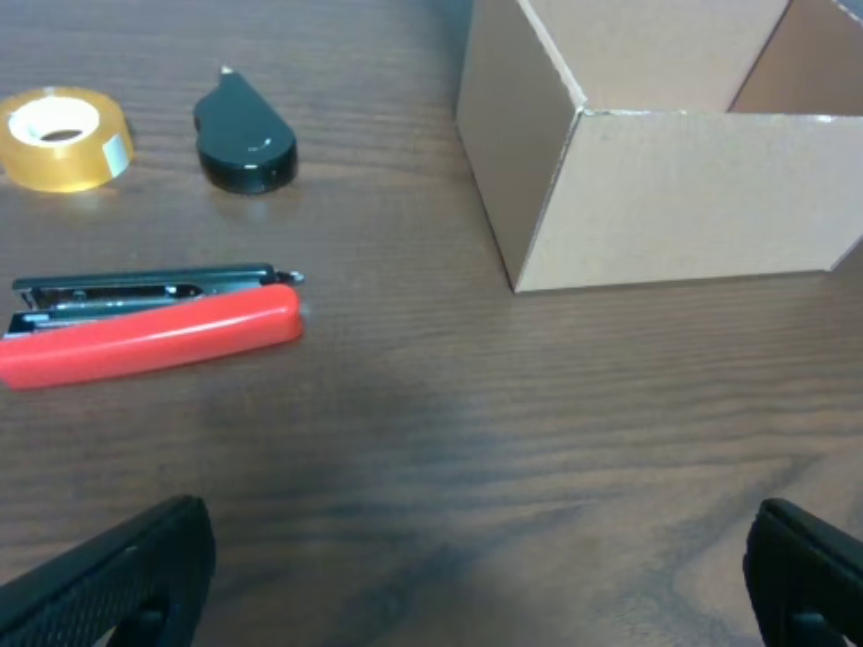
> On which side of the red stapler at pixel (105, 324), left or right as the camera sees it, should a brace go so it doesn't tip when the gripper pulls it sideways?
right
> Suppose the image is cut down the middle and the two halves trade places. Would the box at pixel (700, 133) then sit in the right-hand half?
no
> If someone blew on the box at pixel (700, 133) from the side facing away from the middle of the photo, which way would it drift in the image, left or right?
left
